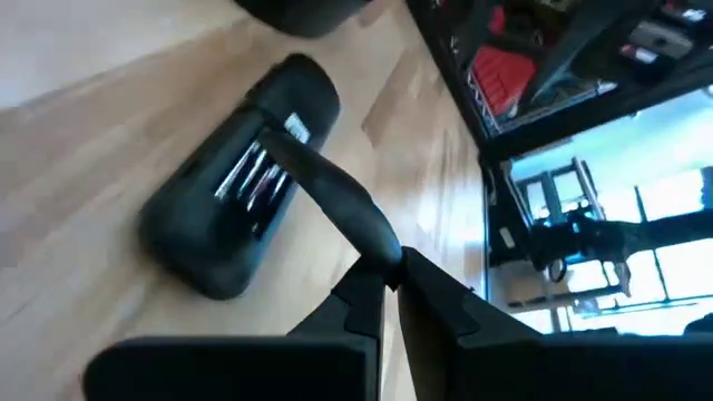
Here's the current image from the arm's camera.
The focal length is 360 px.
Can you tell how far the surface at column 130, row 208 is from the camera? A rough figure will do.
In this image, the depth of the surface at column 130, row 208 is roughly 13 centimetres.
Determine whether the surface at column 628, row 365 is located at a distance greater than 8.5 centimetres from the camera. Write 1 for yes and 0 for no.
0
what depth is the surface at column 468, row 29 at
A rough figure will do.
Looking through the camera, the surface at column 468, row 29 is about 23 centimetres away.
